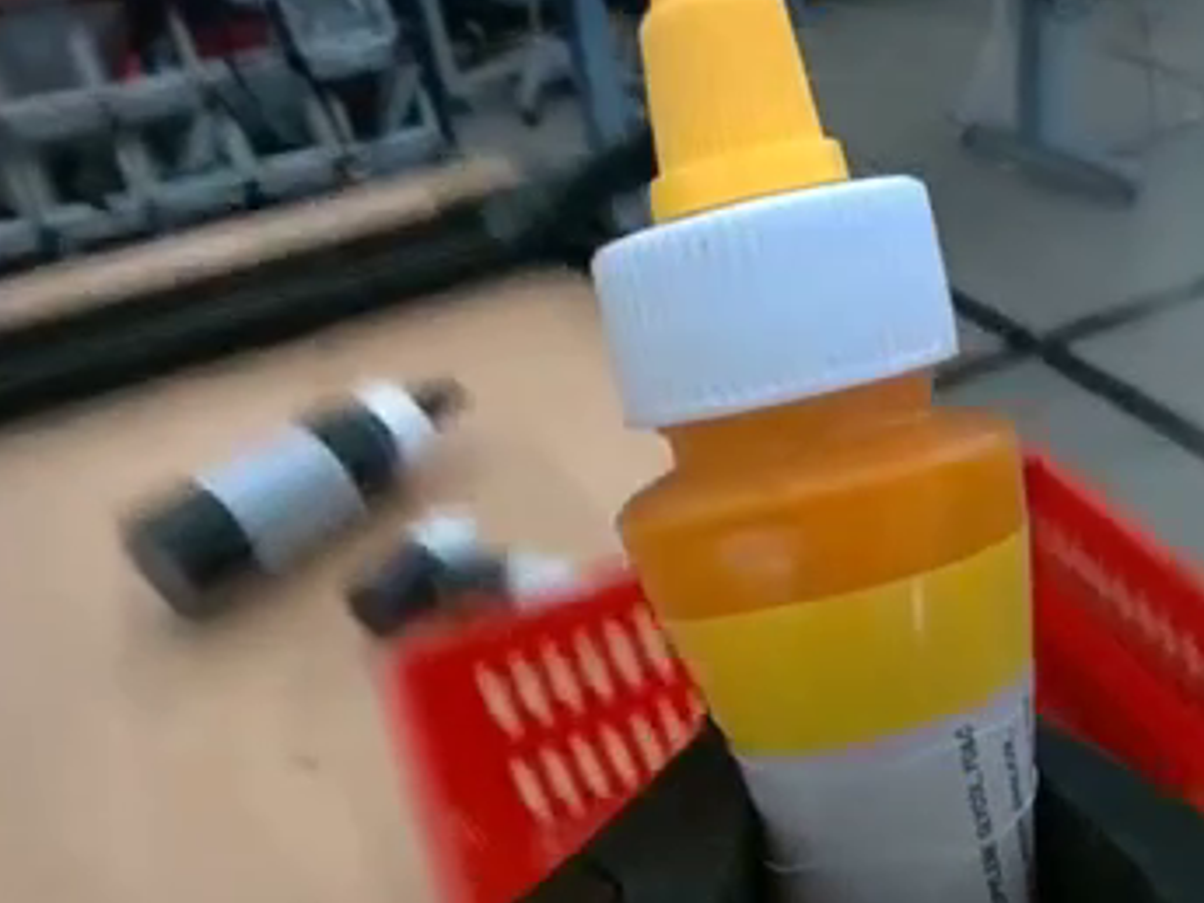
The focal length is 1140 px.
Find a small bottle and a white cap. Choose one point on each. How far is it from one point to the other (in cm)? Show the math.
Small bottle: pixel (827, 526), depth ≈ 7.3 cm
White cap: pixel (775, 299), depth ≈ 7.3 cm
Offset across the image ≈ 1.5 cm
Depth offset = 7.3 - 7.3 = 0.0 cm
Straight-line distance = √(offset across the image² + depth offset²) = √(1.5² + 0.0²) = 1.5 cm
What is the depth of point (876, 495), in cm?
7.4
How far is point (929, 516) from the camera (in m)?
0.075
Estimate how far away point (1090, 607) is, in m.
0.245
